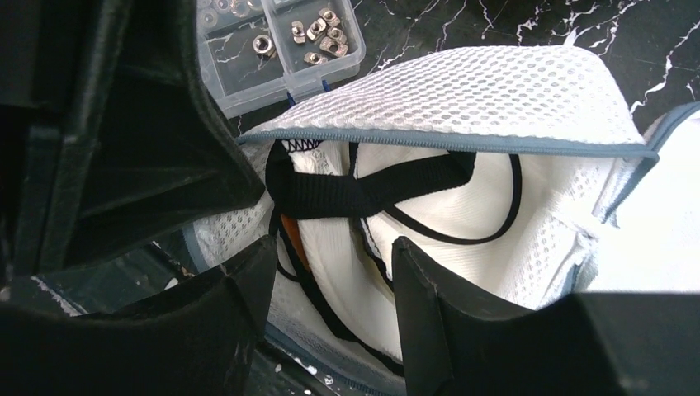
fingers to the laundry bag @ column 497, row 169 forward along the approach axis	0.069 m
fingers to the orange fabric @ column 290, row 224 forward along the approach axis	0.007 m
sideways alignment to the laundry bag @ column 497, row 169	right: 0.097 m
